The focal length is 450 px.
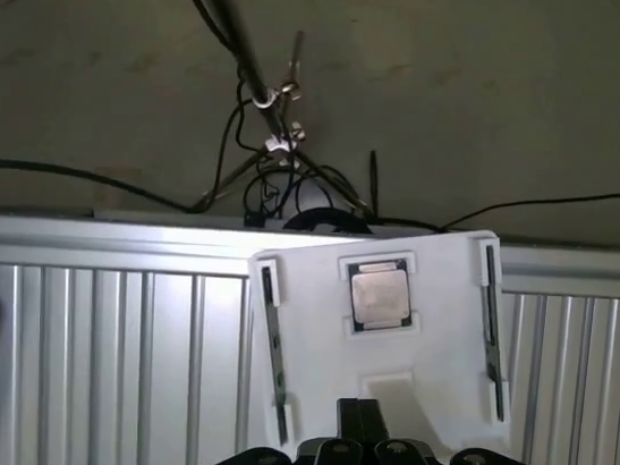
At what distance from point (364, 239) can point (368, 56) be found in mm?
992

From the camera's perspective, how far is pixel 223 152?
1.201 meters

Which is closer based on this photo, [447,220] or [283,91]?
[283,91]

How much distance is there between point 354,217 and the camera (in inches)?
43.57

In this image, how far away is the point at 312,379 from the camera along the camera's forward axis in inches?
13.67

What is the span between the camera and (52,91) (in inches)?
47.46

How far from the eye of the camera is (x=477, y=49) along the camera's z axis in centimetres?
121.5

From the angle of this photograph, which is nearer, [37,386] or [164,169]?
[37,386]

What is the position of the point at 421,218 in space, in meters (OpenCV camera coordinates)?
(0.300, -0.038, 1.196)

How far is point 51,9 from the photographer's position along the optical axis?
1.208 meters

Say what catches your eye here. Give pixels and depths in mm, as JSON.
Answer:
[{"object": "ram stick", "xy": [273, 349], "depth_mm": 330}]

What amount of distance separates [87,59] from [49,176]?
32.6cm

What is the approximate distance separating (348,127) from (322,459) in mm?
1158

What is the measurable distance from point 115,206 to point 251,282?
3.216 ft

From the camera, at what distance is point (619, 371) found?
1.174 ft

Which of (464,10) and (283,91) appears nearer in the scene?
(283,91)

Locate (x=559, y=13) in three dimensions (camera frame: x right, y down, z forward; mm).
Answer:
(692, -609, 1219)

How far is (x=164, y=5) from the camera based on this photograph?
1.211 meters
